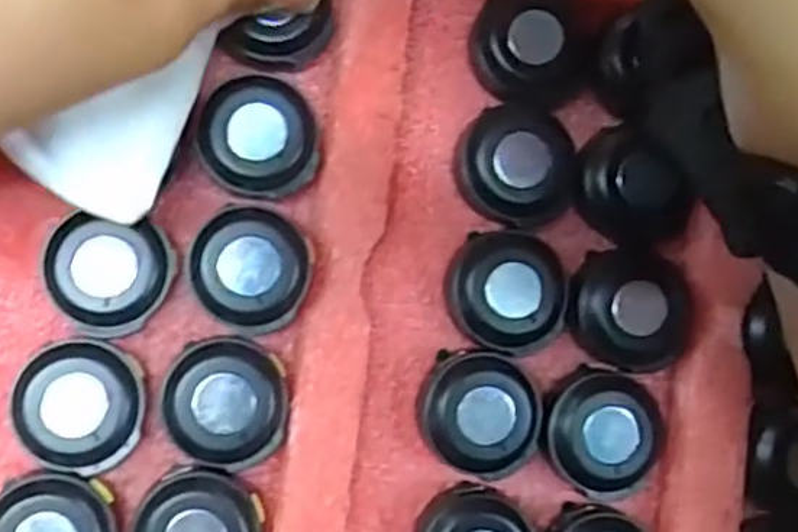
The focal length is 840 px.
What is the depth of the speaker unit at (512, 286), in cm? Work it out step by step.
Opposite edges: (509, 231), (509, 353)
Actual size ≈ 3.0 cm
Size in pixels = 353 - 231 = 122 px
Distance from the camera = focal length · actual size / size in pixels = 840 · 3.0 / 122 = 20.7 cm
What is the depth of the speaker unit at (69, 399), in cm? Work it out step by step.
Opposite edges: (84, 339), (85, 476)
Actual size ≈ 3.2 cm
Size in pixels = √((85 - 84)² + (476 - 339)²) = 137 px
Distance from the camera = focal length · actual size / size in pixels = 840 · 3.2 / 137 = 19.6 cm
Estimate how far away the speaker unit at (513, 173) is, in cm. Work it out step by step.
Opposite edges: (513, 104), (513, 226)
Actual size ≈ 3.1 cm
Size in pixels = 226 - 104 = 122 px
Distance from the camera = focal length · actual size / size in pixels = 840 · 3.1 / 122 = 21.3 cm
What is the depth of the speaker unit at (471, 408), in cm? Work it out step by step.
Opposite edges: (481, 350), (481, 479)
Actual size ≈ 3.1 cm
Size in pixels = 479 - 350 = 129 px
Distance from the camera = focal length · actual size / size in pixels = 840 · 3.1 / 129 = 20.2 cm
